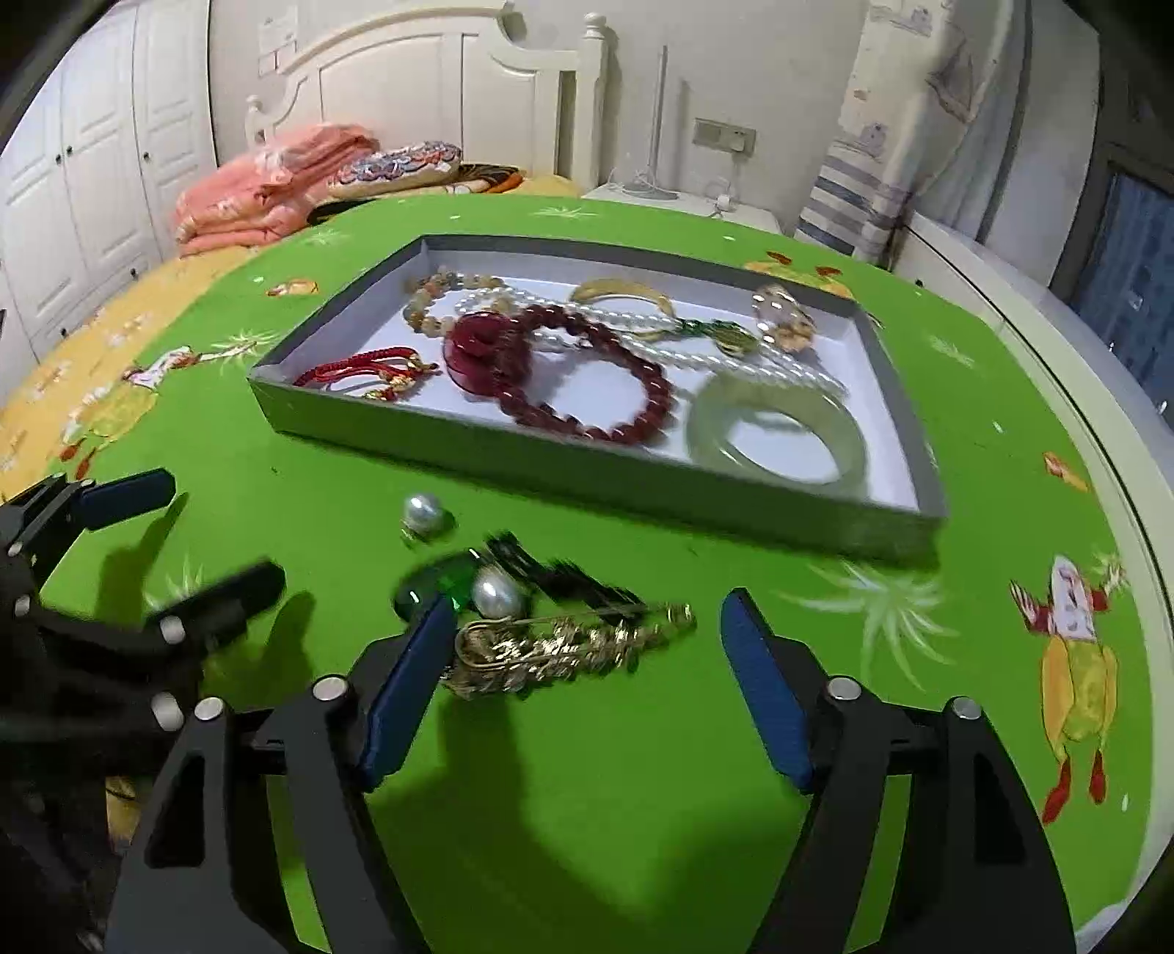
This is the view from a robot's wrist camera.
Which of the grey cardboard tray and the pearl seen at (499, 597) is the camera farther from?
grey cardboard tray
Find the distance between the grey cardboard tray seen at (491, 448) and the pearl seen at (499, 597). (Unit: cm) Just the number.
5.1
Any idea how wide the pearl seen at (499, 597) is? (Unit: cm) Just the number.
1.5
